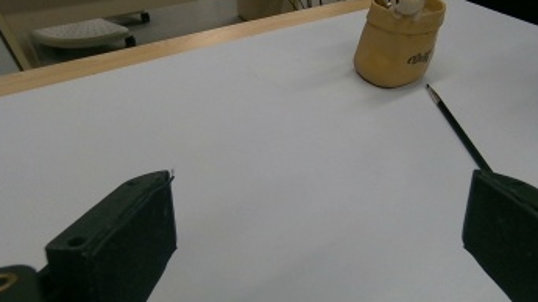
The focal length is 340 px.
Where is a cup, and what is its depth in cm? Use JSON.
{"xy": [399, 42], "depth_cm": 33.3}
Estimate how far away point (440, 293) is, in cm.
20.0
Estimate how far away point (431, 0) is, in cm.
35.6
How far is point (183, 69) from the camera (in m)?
0.390
